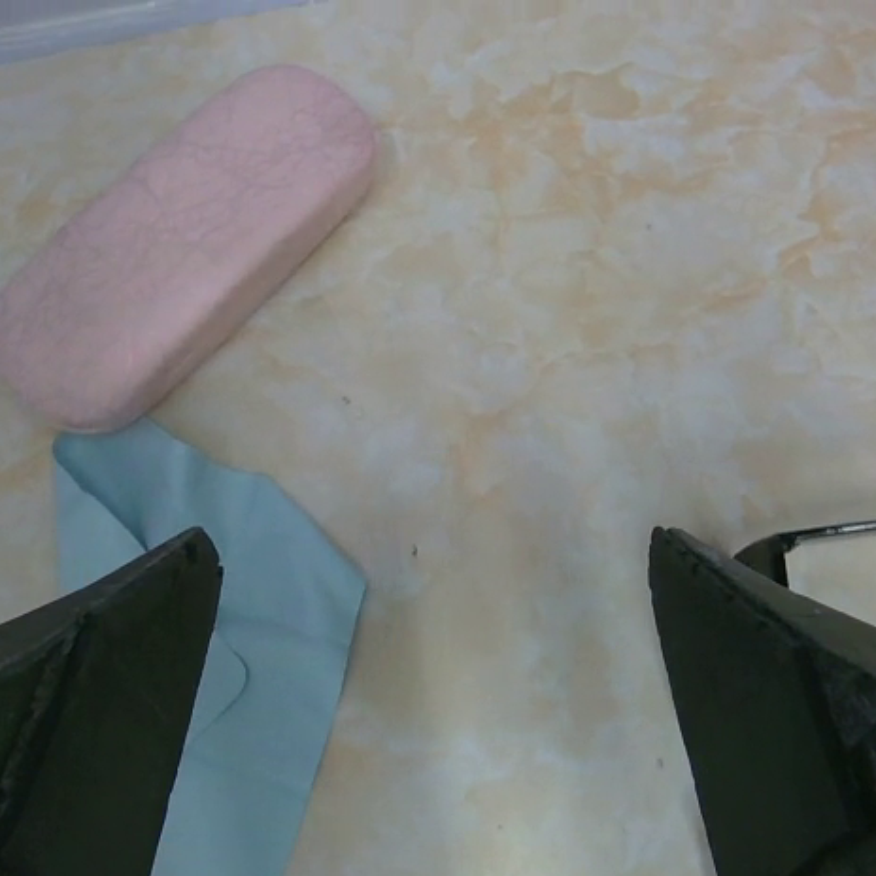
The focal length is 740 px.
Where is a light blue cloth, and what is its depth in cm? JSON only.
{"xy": [131, 486], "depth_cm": 24.7}
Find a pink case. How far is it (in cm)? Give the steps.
Position in the image: (157, 272)
Endpoints: (25, 401), (339, 87)
Size in the image = √((339 - 25)² + (401 - 87)²) = 444 px
Physical size ≈ 15.5 cm
Distance = focal length · physical size / size in the image = 740 · 15.5 / 444 = 25.8 cm
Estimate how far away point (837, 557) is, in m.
0.249
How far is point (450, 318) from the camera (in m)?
0.275
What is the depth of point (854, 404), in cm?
26.5
